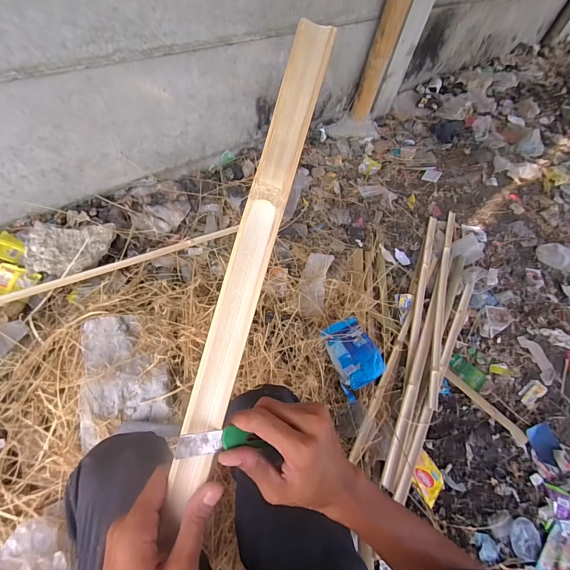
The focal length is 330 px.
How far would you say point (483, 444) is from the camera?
90.2 cm

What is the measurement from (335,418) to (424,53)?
1.90m

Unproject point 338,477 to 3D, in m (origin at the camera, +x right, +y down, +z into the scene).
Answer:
(0.051, 0.183, 0.312)

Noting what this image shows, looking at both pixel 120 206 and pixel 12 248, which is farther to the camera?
pixel 120 206

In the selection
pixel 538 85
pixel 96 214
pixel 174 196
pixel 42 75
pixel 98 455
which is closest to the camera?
pixel 98 455

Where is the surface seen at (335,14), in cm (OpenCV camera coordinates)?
(18.7, -100.8, 121.9)

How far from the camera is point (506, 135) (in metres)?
1.71

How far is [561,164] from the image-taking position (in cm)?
158.5

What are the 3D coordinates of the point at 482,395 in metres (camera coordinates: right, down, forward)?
(0.592, 0.331, 0.980)

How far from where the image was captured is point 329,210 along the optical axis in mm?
1351

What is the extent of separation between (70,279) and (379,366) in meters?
0.91

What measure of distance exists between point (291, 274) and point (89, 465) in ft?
2.57

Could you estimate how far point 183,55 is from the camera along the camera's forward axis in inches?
38.82

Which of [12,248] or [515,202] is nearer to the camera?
[12,248]

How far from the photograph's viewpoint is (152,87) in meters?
0.99

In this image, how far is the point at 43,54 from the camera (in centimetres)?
77.6

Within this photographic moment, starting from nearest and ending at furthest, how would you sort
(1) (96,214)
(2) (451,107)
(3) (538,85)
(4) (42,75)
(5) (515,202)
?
(4) (42,75) < (1) (96,214) < (5) (515,202) < (2) (451,107) < (3) (538,85)

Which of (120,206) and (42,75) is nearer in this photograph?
(42,75)

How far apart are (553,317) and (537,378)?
0.841 feet

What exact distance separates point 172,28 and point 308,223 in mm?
734

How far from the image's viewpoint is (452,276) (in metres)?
1.20

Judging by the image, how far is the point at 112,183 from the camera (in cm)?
112.7

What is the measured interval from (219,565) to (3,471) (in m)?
0.49
